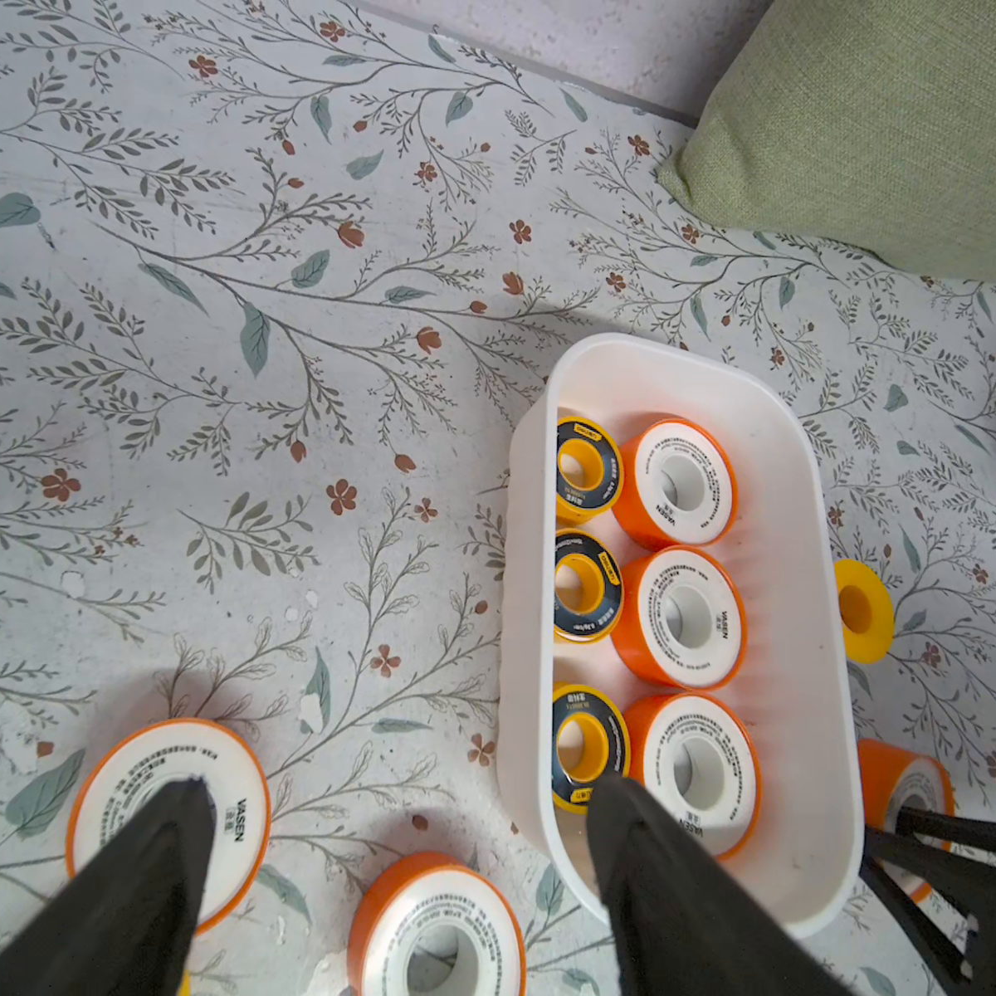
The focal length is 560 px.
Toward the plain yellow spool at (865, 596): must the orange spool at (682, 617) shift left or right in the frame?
Right.
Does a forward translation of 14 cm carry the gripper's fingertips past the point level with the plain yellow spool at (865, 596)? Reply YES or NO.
NO.
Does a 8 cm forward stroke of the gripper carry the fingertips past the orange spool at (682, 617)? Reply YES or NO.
NO.
